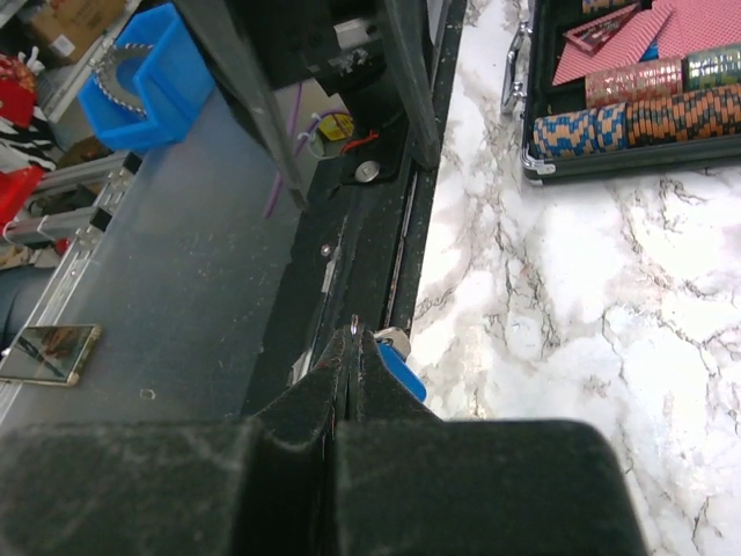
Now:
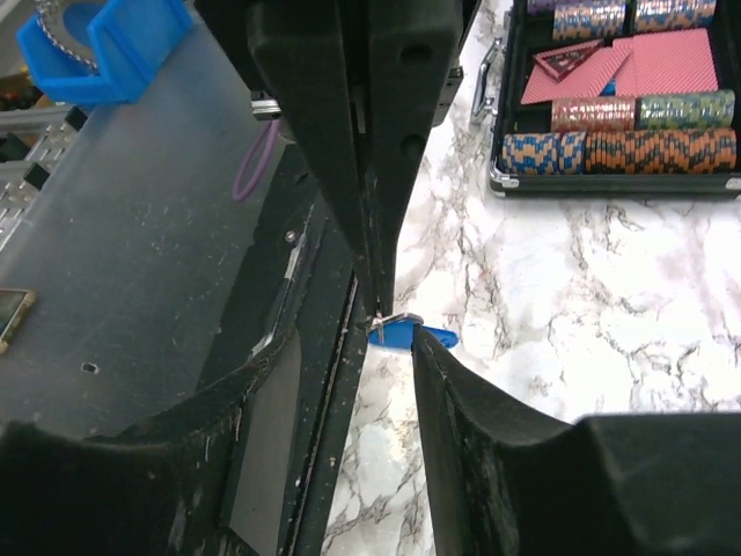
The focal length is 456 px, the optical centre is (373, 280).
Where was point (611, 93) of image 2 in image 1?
[653, 57]
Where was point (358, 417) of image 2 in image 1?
hidden
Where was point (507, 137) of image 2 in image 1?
[538, 120]
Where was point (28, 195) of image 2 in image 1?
[95, 237]
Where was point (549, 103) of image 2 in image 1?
[582, 79]
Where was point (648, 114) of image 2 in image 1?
[699, 72]
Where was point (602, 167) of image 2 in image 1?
[648, 138]
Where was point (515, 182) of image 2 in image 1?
[551, 167]
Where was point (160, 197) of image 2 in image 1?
[205, 226]
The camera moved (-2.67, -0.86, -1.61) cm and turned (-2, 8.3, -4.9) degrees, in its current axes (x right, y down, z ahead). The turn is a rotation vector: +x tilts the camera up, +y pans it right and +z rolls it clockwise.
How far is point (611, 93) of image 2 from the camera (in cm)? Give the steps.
Same point in image 1: (653, 57)
Lens distortion: small
With the camera's turn undone = (653, 57) rotated by (2, -8.3, 4.9) degrees = (590, 76)
Disparity in x = 590 − 611 = -21 px
Pixels from centre = 590 − 373 = 217 px
Depth = (focal length × move right − pixels from centre × move ahead) ÷ disparity = (456 × (-2.67) − 217 × (-1.61)) ÷ (-21) = (-1217.52 − (-349.37)) ÷ (-21) = -868.15 ÷ (-21) = 41.3 cm
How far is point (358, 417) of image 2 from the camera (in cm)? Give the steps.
Same point in image 1: hidden, so can't triangulate
Estimated depth ≈ 36.4 cm
